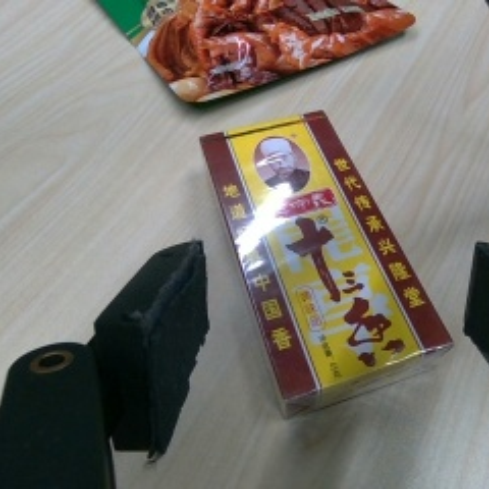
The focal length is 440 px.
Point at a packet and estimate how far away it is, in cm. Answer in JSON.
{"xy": [219, 45], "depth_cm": 25.0}
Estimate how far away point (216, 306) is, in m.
0.175
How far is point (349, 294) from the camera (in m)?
0.152
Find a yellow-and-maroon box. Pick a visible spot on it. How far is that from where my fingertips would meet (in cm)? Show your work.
Where the fingertips would meet: pixel (337, 274), depth ≈ 11.4 cm
Yellow-and-maroon box: pixel (355, 333), depth ≈ 14.5 cm
Ahead = object depth - fingertip depth = 14.5 - 11.4 = 3.1 cm
Right of the fingertips ≈ 0.9 cm
Down from the fingertips ≈ 2.1 cm
Straight-line distance = √(ahead² + right² + down²) = √(3.1² + 0.9² + 2.1²) = 3.9 cm
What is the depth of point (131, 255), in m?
0.186
